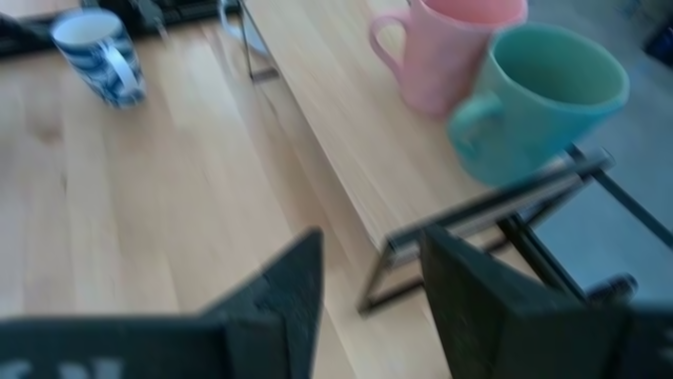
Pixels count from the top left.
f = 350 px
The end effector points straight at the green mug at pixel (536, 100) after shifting 109 mm to the right and 34 mm up.
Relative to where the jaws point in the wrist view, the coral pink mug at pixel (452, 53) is 61 mm up.
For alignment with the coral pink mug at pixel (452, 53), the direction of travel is right.
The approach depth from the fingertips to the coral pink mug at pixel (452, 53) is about 179 mm.
